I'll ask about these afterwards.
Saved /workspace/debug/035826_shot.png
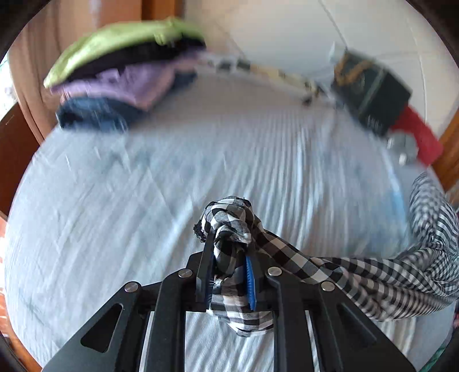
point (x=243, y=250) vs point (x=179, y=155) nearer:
Point (x=243, y=250).
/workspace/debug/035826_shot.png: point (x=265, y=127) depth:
38.4cm.
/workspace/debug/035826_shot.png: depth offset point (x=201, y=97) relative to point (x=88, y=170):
17.7cm.
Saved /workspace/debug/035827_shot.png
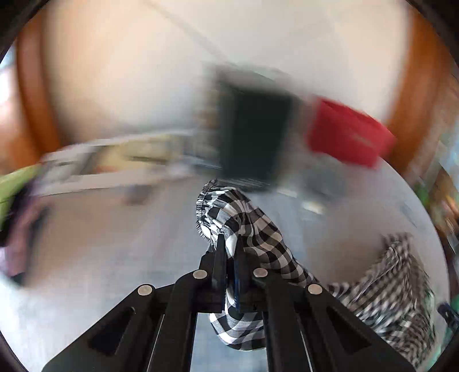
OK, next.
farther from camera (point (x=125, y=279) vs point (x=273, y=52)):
Point (x=273, y=52).
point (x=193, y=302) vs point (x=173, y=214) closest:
Point (x=193, y=302).
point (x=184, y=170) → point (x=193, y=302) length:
34.3cm.
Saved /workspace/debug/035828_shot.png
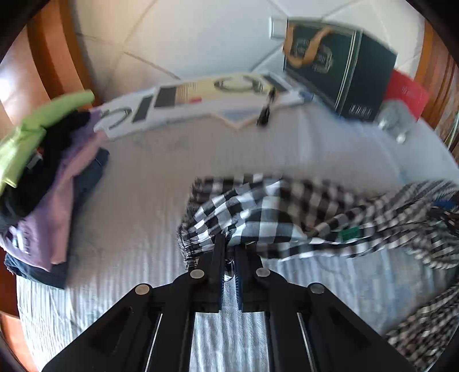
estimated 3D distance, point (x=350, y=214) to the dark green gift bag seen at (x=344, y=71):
22.6cm.
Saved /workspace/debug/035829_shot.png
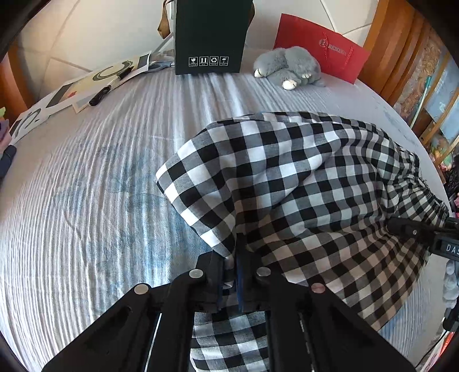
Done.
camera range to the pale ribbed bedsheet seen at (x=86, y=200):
13.4cm.
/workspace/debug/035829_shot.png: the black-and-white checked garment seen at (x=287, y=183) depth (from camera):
11.9cm.
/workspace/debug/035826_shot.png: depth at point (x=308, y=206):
27.3cm.
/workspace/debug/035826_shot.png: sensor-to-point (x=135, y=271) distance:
18.6cm.
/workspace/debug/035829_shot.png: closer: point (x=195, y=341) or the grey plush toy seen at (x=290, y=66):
Point (x=195, y=341).
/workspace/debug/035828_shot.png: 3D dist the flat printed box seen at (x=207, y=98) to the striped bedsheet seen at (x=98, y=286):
34.4cm.
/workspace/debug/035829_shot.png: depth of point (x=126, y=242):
12.4cm.
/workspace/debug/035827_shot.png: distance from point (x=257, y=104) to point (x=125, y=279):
32.5cm.
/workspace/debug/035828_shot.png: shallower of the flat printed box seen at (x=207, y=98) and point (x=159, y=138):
Point (x=159, y=138).
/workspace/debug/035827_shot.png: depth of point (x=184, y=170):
38.0cm.
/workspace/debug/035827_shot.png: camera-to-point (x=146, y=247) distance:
26.4cm.
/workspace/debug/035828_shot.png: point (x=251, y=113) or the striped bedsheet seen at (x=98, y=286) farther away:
Point (x=251, y=113).
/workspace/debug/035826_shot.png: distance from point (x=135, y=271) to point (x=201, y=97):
44.7cm.
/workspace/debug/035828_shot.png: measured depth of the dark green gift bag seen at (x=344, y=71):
18.5cm.
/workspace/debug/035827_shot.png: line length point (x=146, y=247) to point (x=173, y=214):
7.9cm.
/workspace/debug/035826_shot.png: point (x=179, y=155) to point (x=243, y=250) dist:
24.1cm.
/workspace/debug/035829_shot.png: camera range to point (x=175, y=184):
9.8cm.
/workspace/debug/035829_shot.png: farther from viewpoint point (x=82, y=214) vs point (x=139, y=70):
Point (x=139, y=70).
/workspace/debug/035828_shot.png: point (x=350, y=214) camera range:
15.8cm.
